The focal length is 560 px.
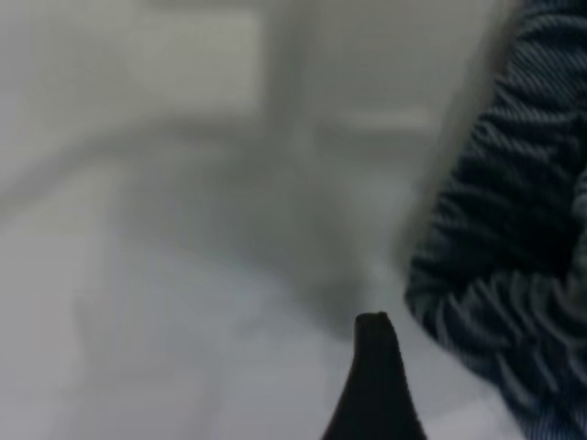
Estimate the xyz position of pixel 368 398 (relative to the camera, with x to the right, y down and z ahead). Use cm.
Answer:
(1.1, 2.8, 9.1)

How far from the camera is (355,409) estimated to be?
0.09m

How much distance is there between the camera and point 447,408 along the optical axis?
5.80 inches

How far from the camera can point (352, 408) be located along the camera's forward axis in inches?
3.49

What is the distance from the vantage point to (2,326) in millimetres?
127

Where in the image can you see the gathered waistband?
(514, 275)

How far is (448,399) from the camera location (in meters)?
0.15

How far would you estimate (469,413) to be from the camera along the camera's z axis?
5.84 inches

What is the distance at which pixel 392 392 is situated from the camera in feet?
0.31

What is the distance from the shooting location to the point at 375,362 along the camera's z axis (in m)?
0.10
